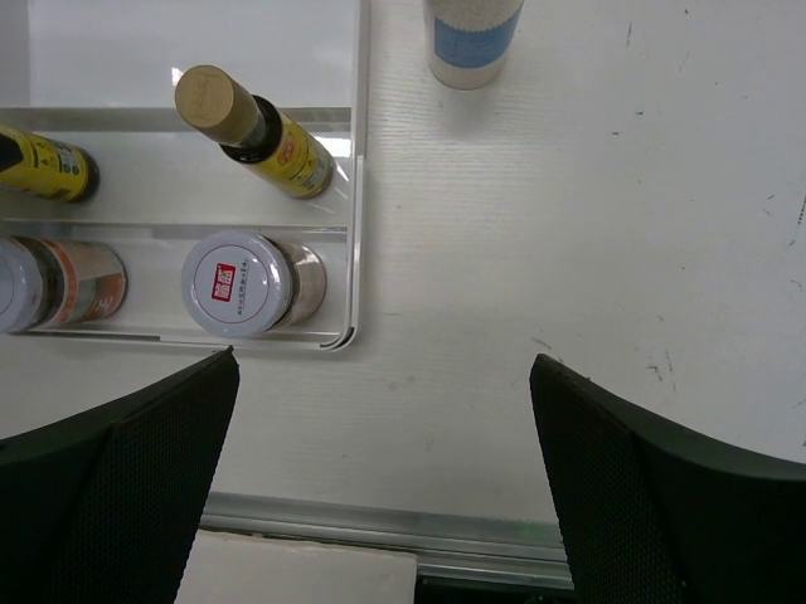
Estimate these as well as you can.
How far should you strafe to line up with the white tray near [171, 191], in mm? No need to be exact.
172 millimetres to the left
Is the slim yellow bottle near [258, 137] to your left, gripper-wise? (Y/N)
Y
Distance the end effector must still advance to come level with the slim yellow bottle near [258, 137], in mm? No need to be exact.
Approximately 141 millimetres
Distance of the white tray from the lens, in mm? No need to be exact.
Approximately 375 millimetres
